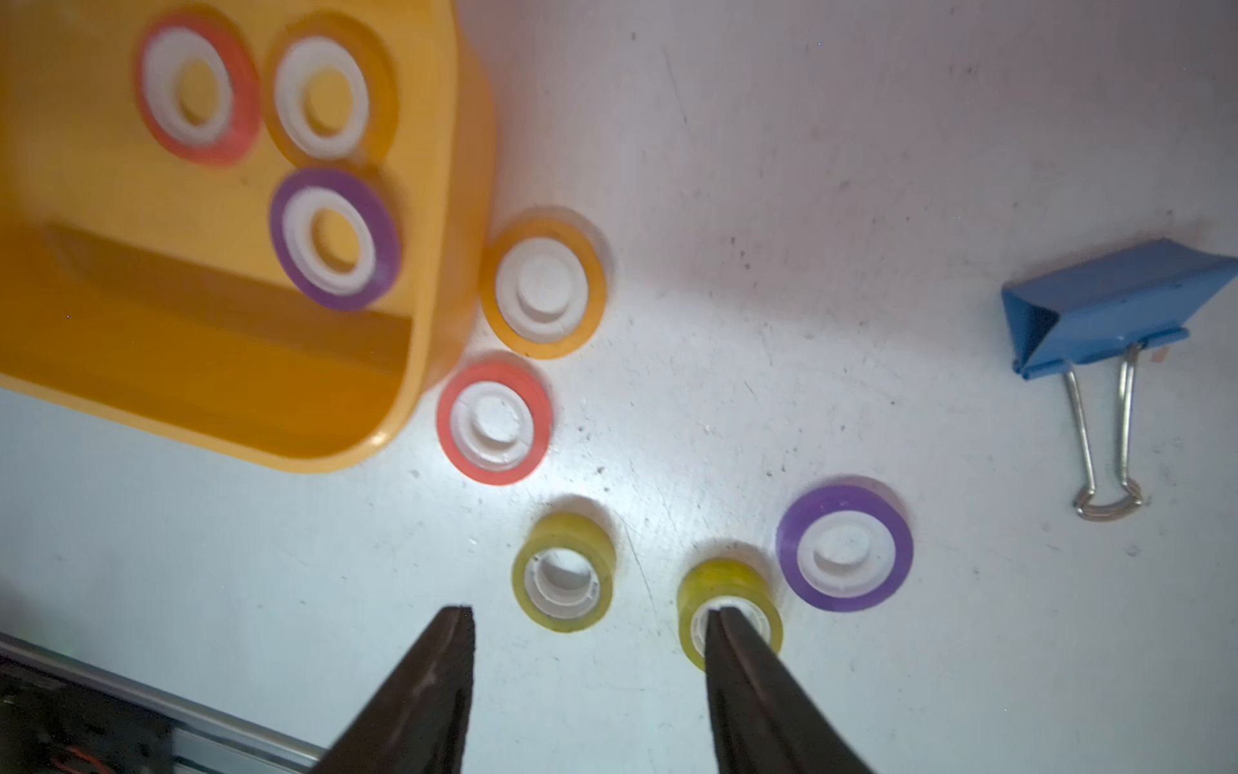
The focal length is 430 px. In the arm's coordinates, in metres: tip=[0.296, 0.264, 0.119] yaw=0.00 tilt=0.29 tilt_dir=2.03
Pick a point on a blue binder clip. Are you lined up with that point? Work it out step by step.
Blue binder clip: pixel (1104, 315)
Going straight down, the gripper lands at: (637, 451)
Gap right in the image ≈ 0.159 m
Gap up in the image ≈ 0.063 m
Image right, in the arm's axes = (cos(yaw), sin(yaw)) = (cos(0.00), sin(0.00)) = (1.000, 0.000)
Image up, in the arm's axes = (-sin(yaw), cos(yaw)) = (0.000, 1.000)
Move = gap right × image right + gap up × image up = 0.159 × (1.000, 0.000) + 0.063 × (0.000, 1.000) = (0.159, 0.063) m
New position = tip + move = (0.296, 0.264) + (0.159, 0.063) = (0.455, 0.327) m
Distance to move = √(0.159² + 0.063²) = 0.171 m
Lined up (within 0.02 m)? 0.171 ≥ 0.02, so no
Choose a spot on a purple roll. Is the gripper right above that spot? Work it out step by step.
Purple roll: pixel (844, 545)
Going straight down, the gripper lands at: (637, 451)
Gap right in the image ≈ 0.096 m
Gap up in the image ≈ -0.037 m
Image right, in the arm's axes = (cos(yaw), sin(yaw)) = (cos(0.00), sin(0.00)) = (1.000, 0.000)
Image up, in the arm's axes = (-sin(yaw), cos(yaw)) = (0.000, 1.000)
Move = gap right × image right + gap up × image up = 0.096 × (1.000, 0.000) + (-0.037) × (0.000, 1.000) = (0.096, -0.037) m
New position = tip + move = (0.296, 0.264) + (0.096, -0.037) = (0.392, 0.227) m
Distance to move = √(0.096² + (-0.037)²) = 0.103 m
Lined up (within 0.02 m)? 0.103 ≥ 0.02, so no
